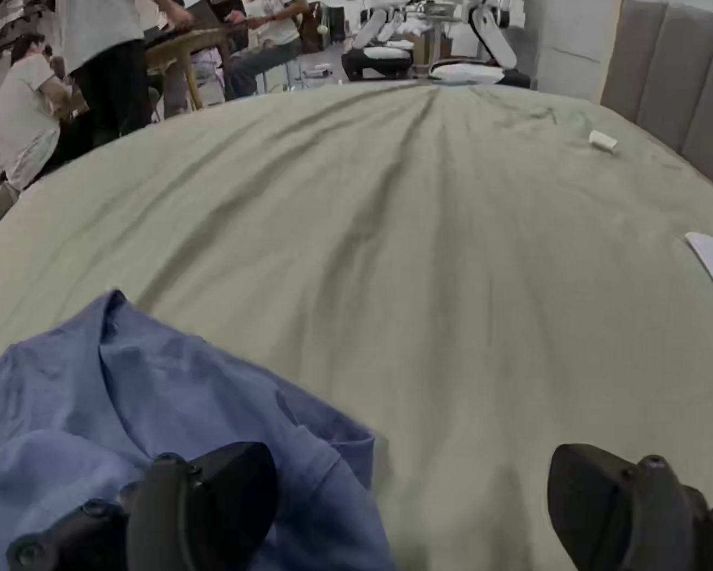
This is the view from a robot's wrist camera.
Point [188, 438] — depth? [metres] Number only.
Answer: 0.172
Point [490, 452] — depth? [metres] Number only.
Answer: 0.111
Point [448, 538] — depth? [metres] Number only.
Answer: 0.090
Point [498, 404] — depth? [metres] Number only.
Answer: 0.126
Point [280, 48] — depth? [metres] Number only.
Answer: 1.536
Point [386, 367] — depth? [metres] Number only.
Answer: 0.147
